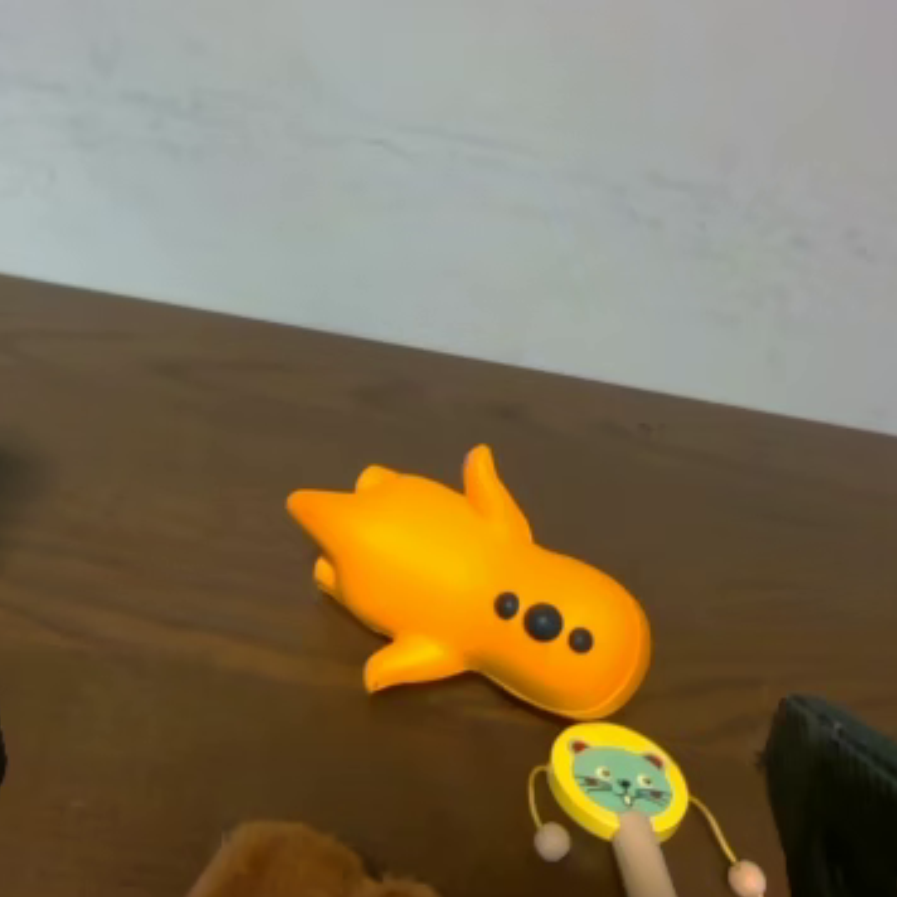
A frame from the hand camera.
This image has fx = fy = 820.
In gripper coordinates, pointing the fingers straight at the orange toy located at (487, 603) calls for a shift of 4.0 cm to the right and 10.6 cm down.
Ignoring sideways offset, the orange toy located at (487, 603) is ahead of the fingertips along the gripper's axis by 18.1 cm.
